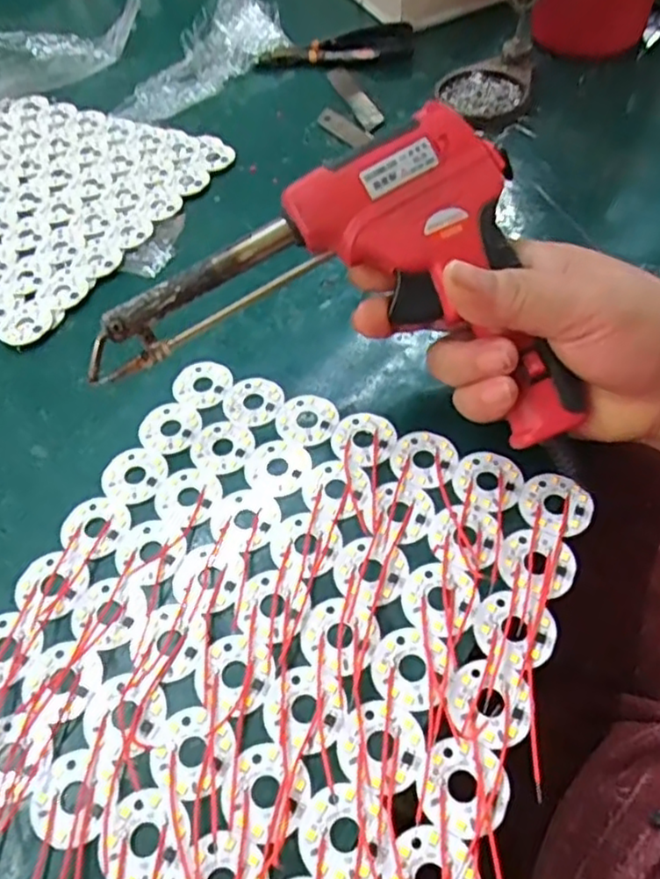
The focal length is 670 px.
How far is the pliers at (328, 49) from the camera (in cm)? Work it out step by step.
Edges: (257, 65), (413, 32)
Real size across the view ≈ 13.3 cm
Size in the image = √((413 - 257)² + (65 - 32)²) = 159 px
Depth = focal length × real size / size in the image = 670 × 13.3 / 159 = 56.0 cm
